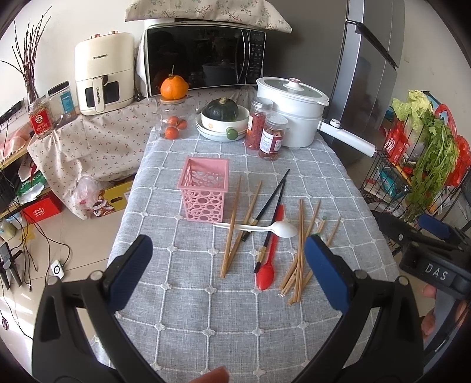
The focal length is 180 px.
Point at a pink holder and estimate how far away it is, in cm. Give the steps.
Pixel: (203, 181)
Edge pixels: (200, 221), (204, 157)
Size in the image = √((204 − 200)² + (221 − 157)²) = 64 px
Actual size ≈ 11.8 cm
Depth = focal length × actual size / size in the image = 180 × 11.8 / 64 = 33.2 cm
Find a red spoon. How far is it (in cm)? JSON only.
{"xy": [265, 275], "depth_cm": 25.8}
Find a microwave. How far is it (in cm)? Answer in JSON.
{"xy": [210, 53], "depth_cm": 50.1}
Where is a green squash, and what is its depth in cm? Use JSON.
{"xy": [221, 109], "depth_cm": 49.1}
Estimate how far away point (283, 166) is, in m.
0.477
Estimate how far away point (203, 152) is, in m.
0.492
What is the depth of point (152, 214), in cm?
34.0
